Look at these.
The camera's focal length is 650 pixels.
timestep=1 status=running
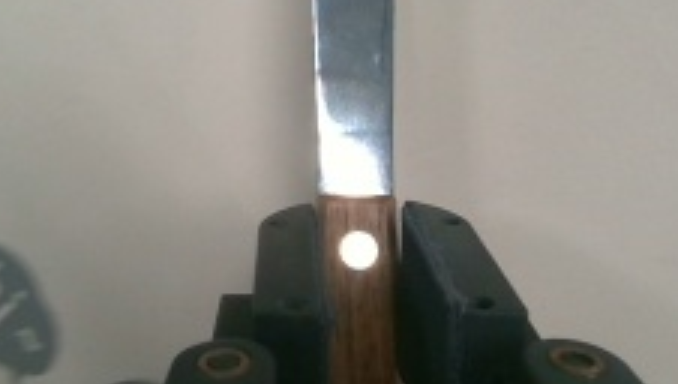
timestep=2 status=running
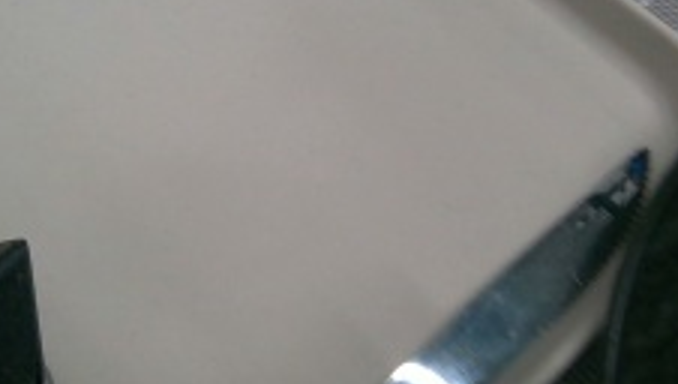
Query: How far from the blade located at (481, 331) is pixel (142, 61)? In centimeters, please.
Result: The distance separating pixel (142, 61) and the blade located at (481, 331) is roughly 10.8 centimeters.
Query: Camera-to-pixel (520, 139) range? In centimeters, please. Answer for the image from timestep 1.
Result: The range from the camera to pixel (520, 139) is 14.0 centimeters.
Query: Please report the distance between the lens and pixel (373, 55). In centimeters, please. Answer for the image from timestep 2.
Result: The camera depth at pixel (373, 55) is 17.3 centimeters.
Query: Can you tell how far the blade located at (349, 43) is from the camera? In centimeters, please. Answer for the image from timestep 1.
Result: By my estimate, the blade located at (349, 43) is 9.7 centimeters from the camera.
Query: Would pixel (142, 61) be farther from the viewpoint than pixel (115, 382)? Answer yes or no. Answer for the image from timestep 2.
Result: Yes.
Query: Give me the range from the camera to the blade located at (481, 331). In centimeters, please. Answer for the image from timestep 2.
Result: In camera coordinates, the blade located at (481, 331) has a depth of 14.6 centimeters.
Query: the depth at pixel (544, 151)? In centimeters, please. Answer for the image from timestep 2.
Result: The estimated depth of pixel (544, 151) from the camera is 16.4 centimeters.
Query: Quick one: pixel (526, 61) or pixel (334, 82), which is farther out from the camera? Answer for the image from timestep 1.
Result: Of pixel (334, 82) and pixel (526, 61), the one farther from the camera is pixel (526, 61).
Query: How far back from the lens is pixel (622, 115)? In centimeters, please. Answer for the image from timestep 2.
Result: Looking through the camera, pixel (622, 115) is about 16.9 centimeters away.
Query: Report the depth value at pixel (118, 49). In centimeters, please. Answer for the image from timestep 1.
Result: The depth of pixel (118, 49) is 14.8 centimeters.
